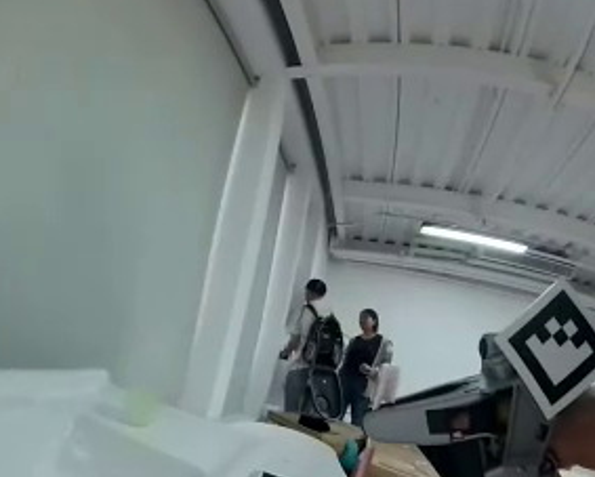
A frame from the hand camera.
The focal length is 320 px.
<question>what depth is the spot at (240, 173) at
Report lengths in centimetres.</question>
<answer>190.5 centimeters.</answer>
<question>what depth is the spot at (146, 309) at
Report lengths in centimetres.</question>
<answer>108.7 centimeters.</answer>
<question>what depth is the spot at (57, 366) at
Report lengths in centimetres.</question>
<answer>65.3 centimeters.</answer>
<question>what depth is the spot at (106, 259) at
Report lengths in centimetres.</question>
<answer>87.8 centimeters.</answer>
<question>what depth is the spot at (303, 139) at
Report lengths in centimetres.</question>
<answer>288.8 centimeters.</answer>
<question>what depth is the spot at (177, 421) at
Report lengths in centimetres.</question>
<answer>57.2 centimeters.</answer>
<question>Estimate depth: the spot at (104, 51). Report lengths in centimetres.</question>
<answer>86.8 centimeters.</answer>
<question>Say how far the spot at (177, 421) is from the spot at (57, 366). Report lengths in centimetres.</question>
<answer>42.3 centimeters.</answer>
